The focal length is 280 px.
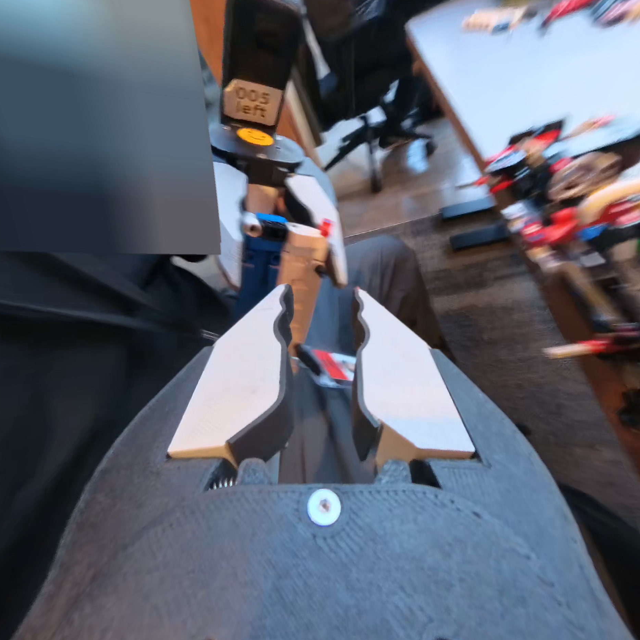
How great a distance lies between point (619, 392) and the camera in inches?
5.56

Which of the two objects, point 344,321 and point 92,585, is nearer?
point 92,585

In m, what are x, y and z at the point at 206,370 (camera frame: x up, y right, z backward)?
(-0.015, -0.035, -0.085)

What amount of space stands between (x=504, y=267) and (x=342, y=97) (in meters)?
1.004

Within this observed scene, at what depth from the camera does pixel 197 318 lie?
0.898 feet

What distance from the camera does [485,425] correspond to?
0.225 feet

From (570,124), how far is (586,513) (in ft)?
1.120

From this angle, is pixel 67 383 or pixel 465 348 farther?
pixel 465 348

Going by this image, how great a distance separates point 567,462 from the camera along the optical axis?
2.060 feet

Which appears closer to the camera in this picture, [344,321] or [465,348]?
[344,321]

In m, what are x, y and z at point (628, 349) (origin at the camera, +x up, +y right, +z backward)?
(-0.015, 0.161, -0.142)

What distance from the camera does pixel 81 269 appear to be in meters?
0.202

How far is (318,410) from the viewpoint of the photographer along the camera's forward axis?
283 millimetres

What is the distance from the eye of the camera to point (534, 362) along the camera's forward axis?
76.6 centimetres

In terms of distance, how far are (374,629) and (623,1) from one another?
660 mm

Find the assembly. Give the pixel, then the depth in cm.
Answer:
[286,253], 16.4 cm

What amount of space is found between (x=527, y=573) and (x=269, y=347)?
0.254 ft

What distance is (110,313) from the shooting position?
20.7 cm
